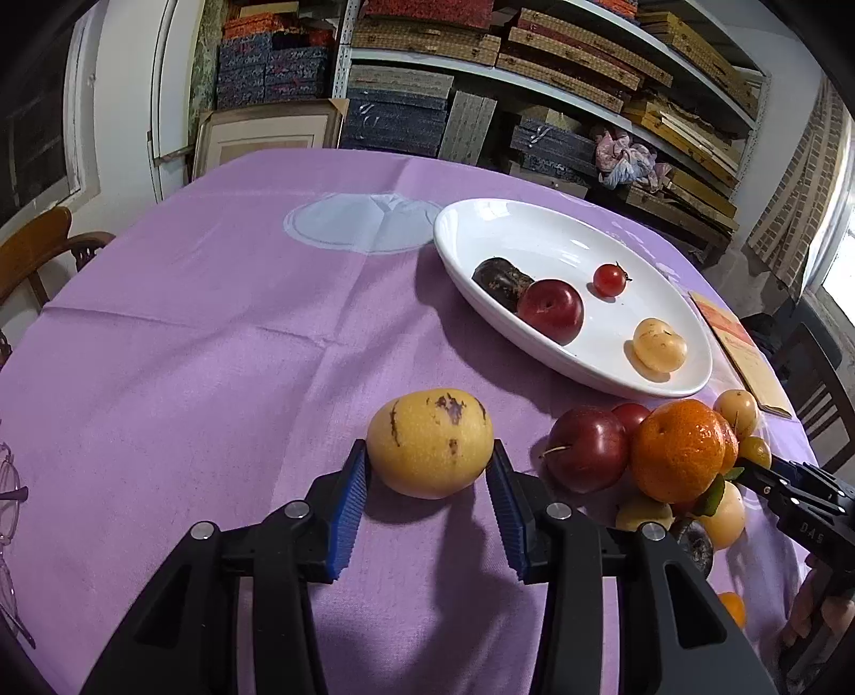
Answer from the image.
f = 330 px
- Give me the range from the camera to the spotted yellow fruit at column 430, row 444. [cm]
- The camera is 10.1 centimetres from the spotted yellow fruit at column 430, row 444.
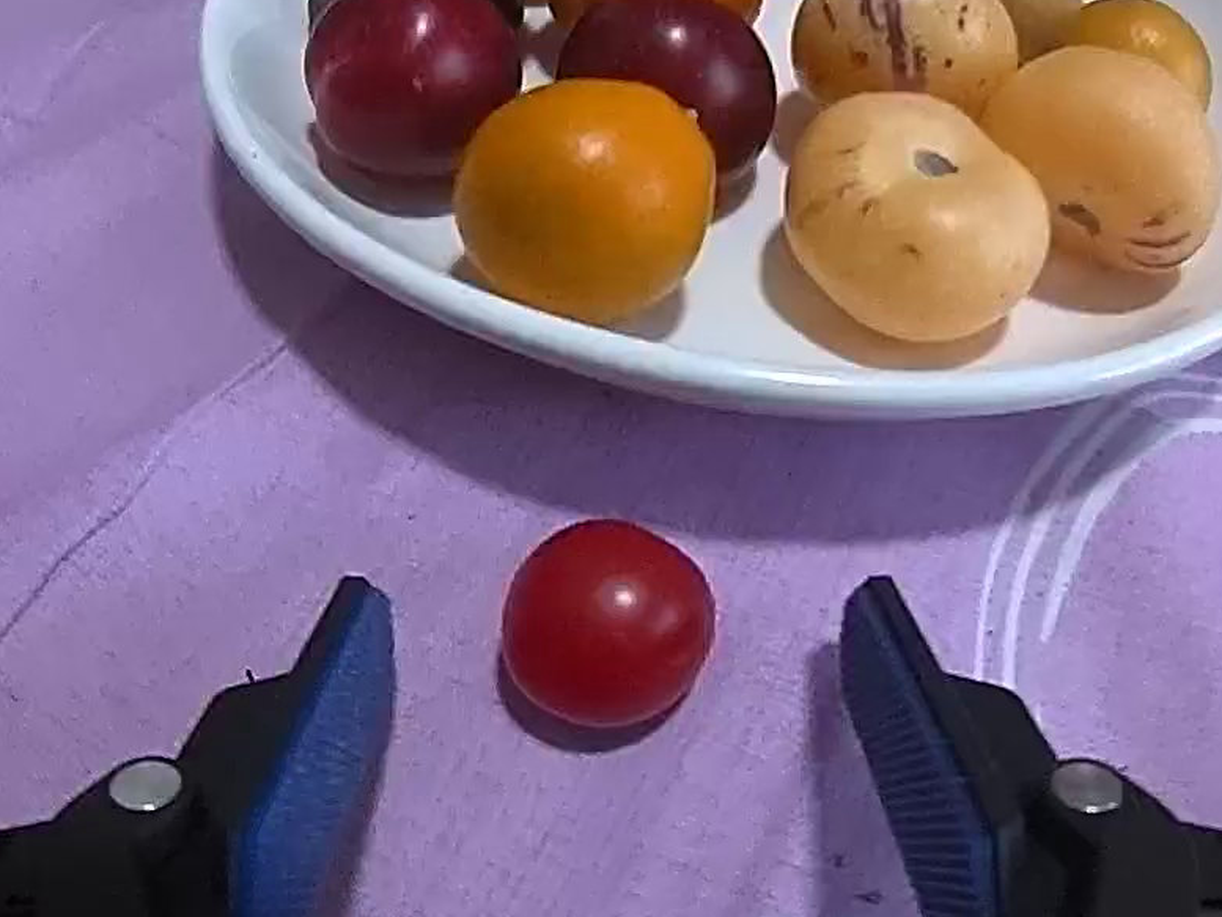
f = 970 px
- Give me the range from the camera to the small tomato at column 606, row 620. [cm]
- The camera is 11.6 centimetres from the small tomato at column 606, row 620.
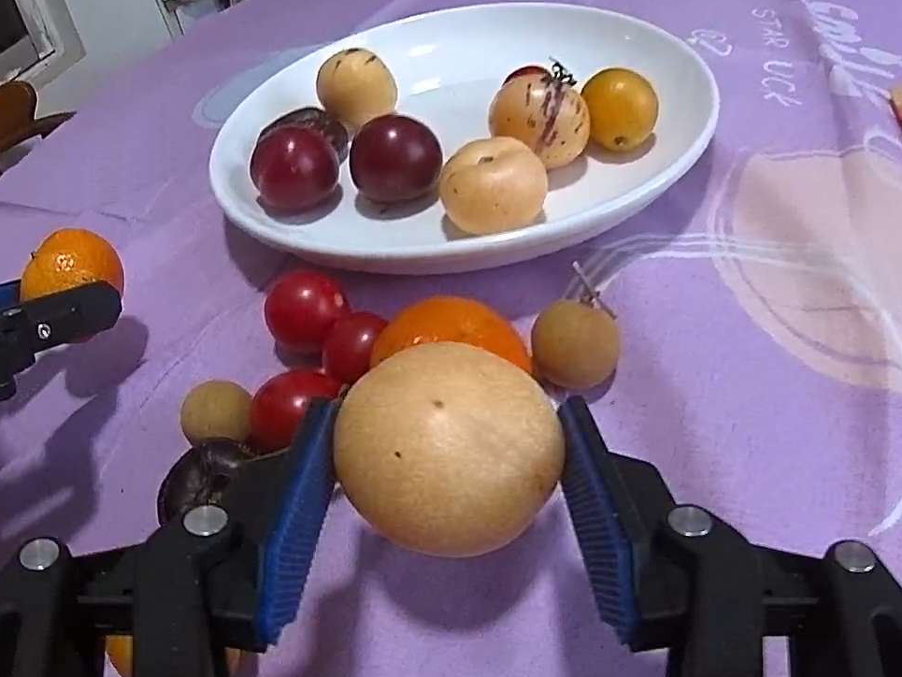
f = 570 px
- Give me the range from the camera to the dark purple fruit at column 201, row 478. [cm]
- The camera is 15.2 centimetres from the dark purple fruit at column 201, row 478.
